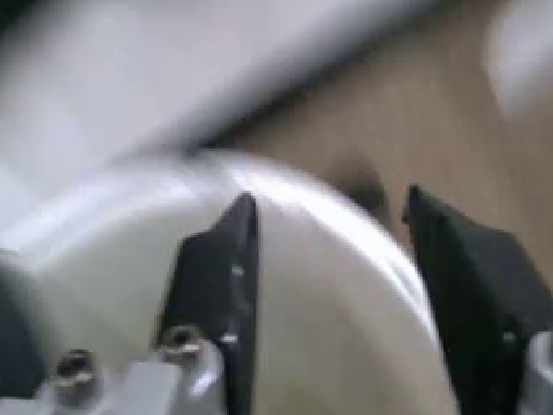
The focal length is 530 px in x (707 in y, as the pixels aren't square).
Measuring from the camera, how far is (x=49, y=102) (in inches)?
15.88

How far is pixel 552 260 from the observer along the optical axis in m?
0.36

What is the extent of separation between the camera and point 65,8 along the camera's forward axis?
1.203 feet

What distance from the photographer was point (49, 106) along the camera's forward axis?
1.328ft

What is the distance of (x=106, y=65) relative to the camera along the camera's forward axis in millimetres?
406

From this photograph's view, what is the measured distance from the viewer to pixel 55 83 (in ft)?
1.30
